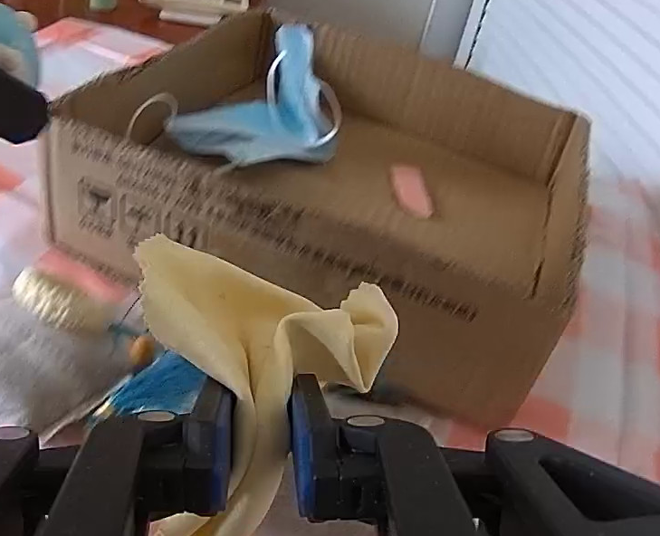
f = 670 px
> Estimate how far from the lens the surface at (521,502) is.
Roughly 8 centimetres.
> Estimate how far from the lens the surface at (174,171) is.
Roughly 28 centimetres.
> Estimate how far from the lens the surface at (569,167) is.
Roughly 42 centimetres.
